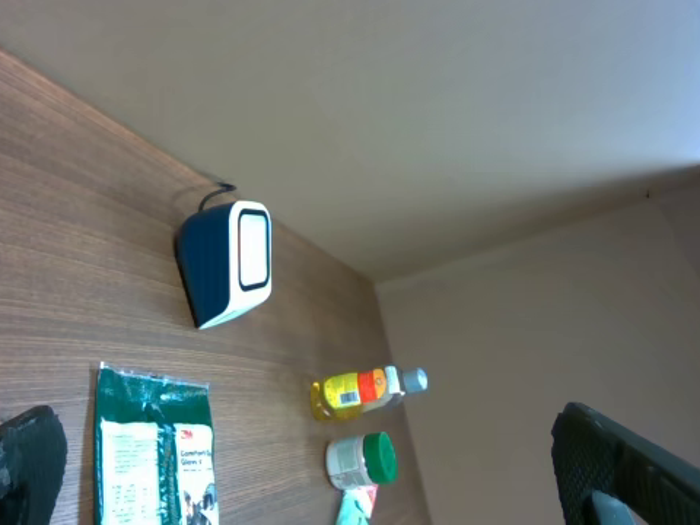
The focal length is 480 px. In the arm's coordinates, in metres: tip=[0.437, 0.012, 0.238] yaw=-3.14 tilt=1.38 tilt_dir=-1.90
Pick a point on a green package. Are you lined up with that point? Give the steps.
Green package: pixel (156, 489)
Going straight down, the gripper lands: left of the picture
Gap right in the picture ≈ 0.195 m
Gap up in the picture ≈ 0.074 m
Picture right, in the arm's axes = (cos(yaw), sin(yaw)) = (cos(-3.14), sin(-3.14)) = (-1.000, -0.002)
Picture up, in the arm's axes = (-sin(yaw), cos(yaw)) = (0.002, -1.000)
Move = gap right × picture right + gap up × picture up = 0.195 × (-1.000, -0.002) + 0.074 × (0.002, -1.000) = (-0.195, -0.074) m
Goal = tip + move = (0.437, 0.012) + (-0.195, -0.074) = (0.242, -0.062) m
Length of the move = √((-0.195)² + (-0.074)²) = 0.209 m
Lined up (within 0.02 m)? 0.209 ≥ 0.02, so no
